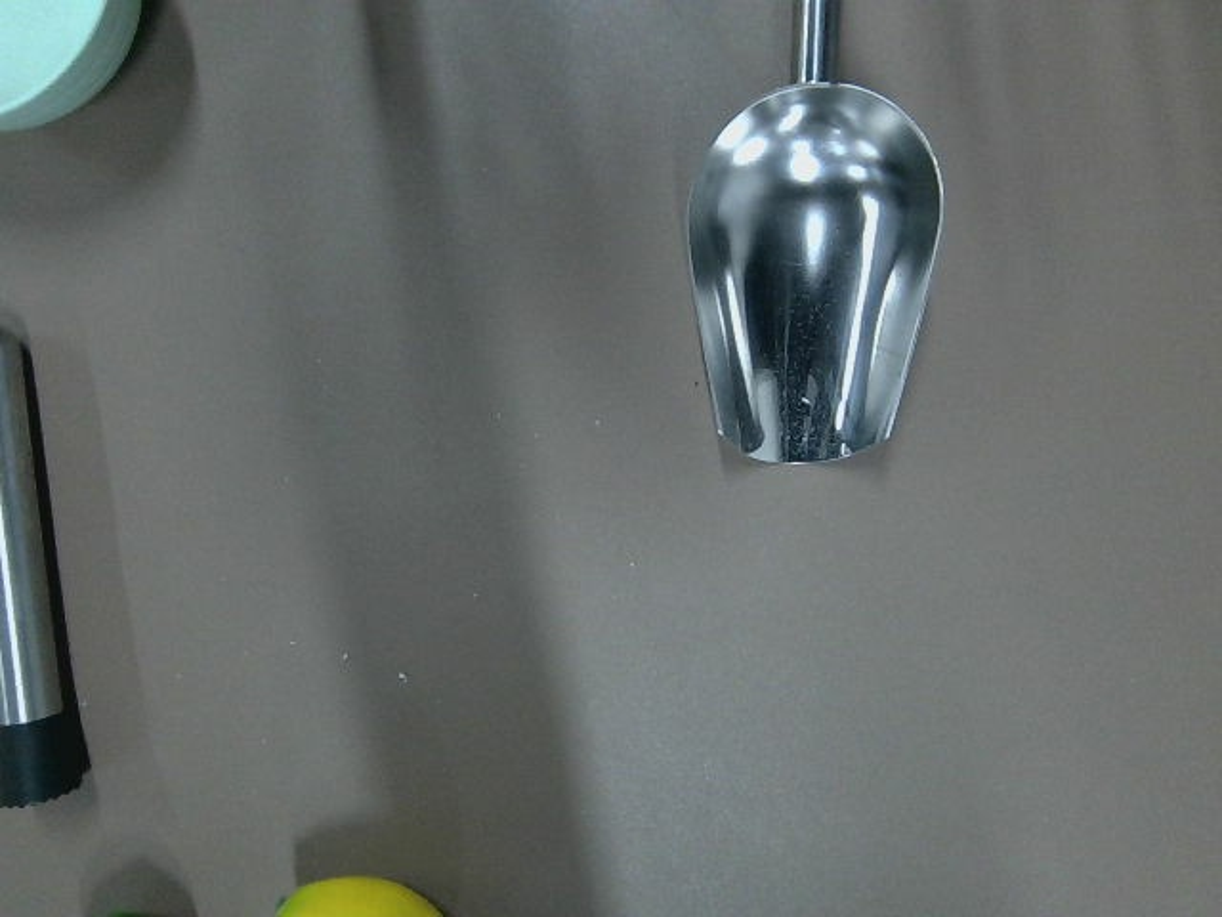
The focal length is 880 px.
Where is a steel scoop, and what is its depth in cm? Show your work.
Position in the image: (820, 268)
Edges: (688, 232), (940, 232)
Size in the image = 940 - 688 = 252 px
Physical size ≈ 9.6 cm
Depth = focal length * physical size / size in the image = 880 * 9.6 / 252 = 33.5 cm
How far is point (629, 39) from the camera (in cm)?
37.4
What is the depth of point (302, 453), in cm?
38.8
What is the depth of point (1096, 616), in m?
0.37
